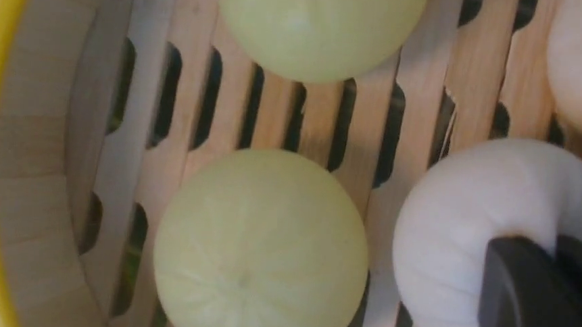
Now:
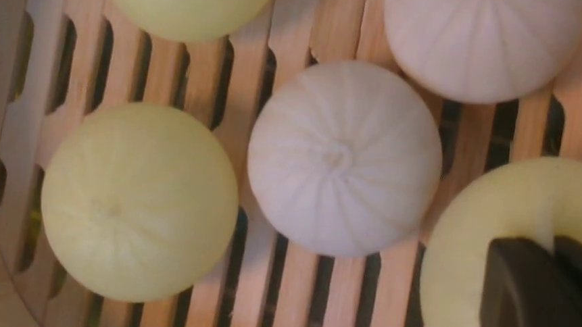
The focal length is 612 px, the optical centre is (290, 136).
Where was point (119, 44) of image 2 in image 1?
[228, 75]
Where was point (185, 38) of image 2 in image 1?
[310, 80]
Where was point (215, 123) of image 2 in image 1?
[333, 164]
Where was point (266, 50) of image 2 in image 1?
[393, 86]
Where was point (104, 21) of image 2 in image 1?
[213, 51]
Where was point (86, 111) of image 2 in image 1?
[191, 146]
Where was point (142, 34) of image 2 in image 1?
[254, 66]
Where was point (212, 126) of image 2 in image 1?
[330, 167]
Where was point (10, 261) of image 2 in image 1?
[106, 305]
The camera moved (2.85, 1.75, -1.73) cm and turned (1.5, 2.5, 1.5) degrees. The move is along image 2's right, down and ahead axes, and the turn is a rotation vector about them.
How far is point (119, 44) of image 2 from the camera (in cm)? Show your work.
In image 1: (228, 75)
Lens distortion: small
With the camera's turn undone = (228, 75) rotated by (-1.5, -2.5, -1.5) degrees = (200, 93)
Disparity in x = 200 - 119 = 81 px
Pixels from centre = 200 - 290 = -90 px
Depth = (focal length * move right - pixels from centre * move ahead) / disparity = (612 * 2.85 - (-90) * (-1.73)) / 81 = (1744.2 - 155.7) / 81 = 1588.5 / 81 = 19.6 cm
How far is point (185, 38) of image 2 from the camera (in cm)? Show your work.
In image 1: (310, 80)
Lens distortion: small
With the camera's turn undone = (310, 80) rotated by (-1.5, -2.5, -1.5) degrees = (282, 96)
Disparity in x = 282 - 185 = 97 px
Pixels from centre = 282 - 290 = -8 px
Depth = (focal length * move right - pixels from centre * move ahead) / disparity = (612 * 2.85 - (-8) * (-1.73)) / 97 = (1744.2 - 13.84) / 97 = 1730.36 / 97 = 17.8 cm
